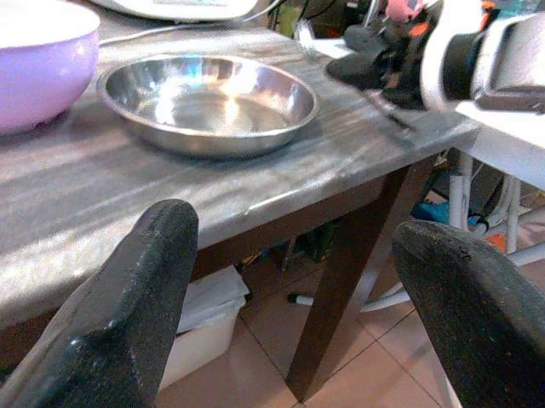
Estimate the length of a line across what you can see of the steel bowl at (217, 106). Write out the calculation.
Actual size ≈ 14.3 cm
Edges: (107, 104), (319, 109)
Size in the image = √((319 - 107)² + (109 - 104)²) = 212 px
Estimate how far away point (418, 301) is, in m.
0.089
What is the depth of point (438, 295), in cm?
8.0
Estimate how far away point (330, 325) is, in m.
0.603
